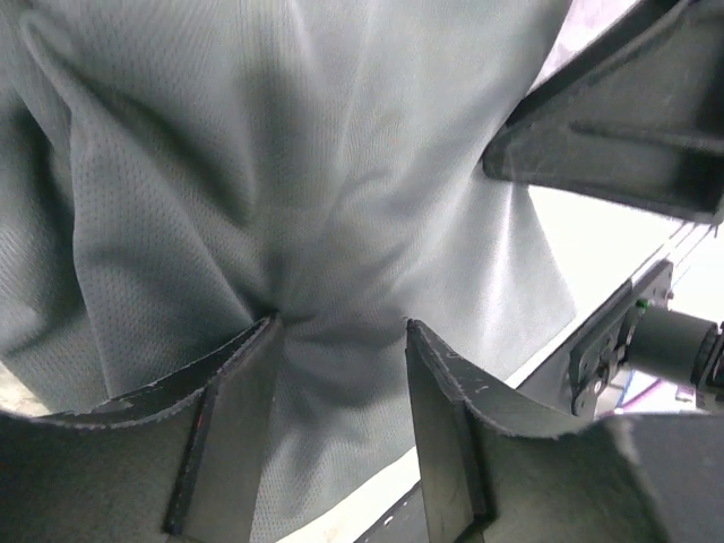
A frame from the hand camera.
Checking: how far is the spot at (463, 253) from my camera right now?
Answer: 0.184 meters.
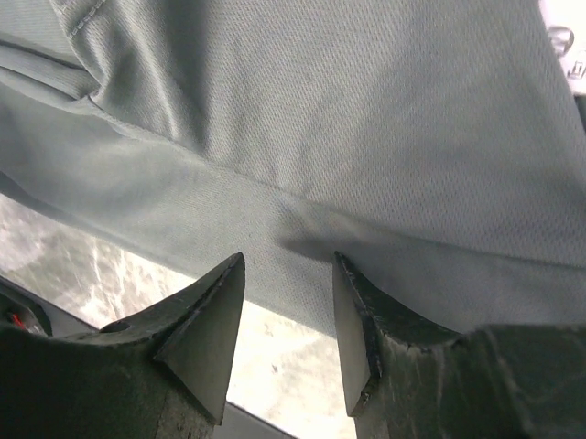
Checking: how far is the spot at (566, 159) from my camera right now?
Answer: 0.092 meters.
